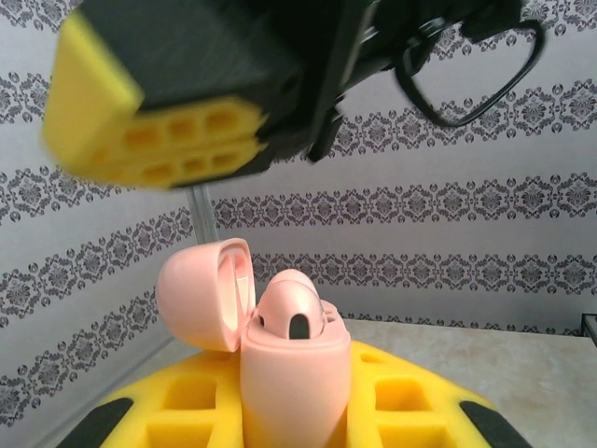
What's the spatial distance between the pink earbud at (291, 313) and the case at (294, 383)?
0.012 m.
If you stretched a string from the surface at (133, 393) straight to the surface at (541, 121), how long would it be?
0.654 m.
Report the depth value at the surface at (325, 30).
0.097 m.
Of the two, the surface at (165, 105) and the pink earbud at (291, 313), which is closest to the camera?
The pink earbud at (291, 313).
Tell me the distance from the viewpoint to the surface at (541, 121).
0.544 m.
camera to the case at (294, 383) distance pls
0.059 m.
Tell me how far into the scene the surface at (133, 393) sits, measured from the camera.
0.064 m.
